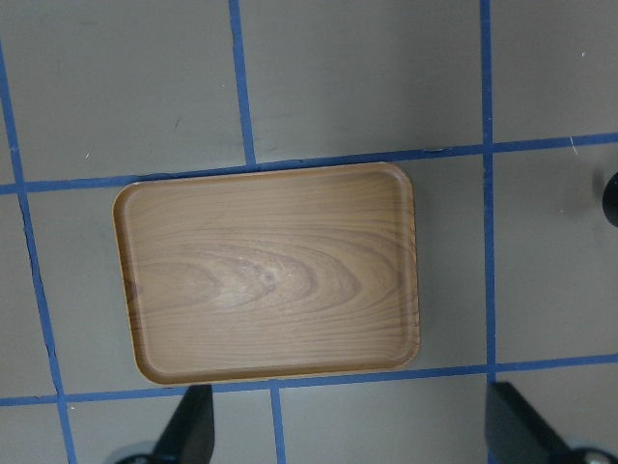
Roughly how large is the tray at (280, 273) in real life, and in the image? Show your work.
Physical span ≈ 30.9 cm
Edges: (124, 286), (415, 263)
Apparent span = √((415 - 124)² + (286 - 263)²) = 292 px
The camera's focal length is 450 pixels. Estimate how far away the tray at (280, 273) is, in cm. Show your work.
Depth = focal length · physical span / apparent span = 450 · 30.9 / 292 = 47.6 cm
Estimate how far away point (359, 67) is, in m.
0.441
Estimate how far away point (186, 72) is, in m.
0.443
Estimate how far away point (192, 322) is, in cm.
48.5
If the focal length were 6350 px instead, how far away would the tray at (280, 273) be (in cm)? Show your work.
Depth = focal length · physical span / apparent span = 6350 · 30.9 / 292 = 672.0 cm
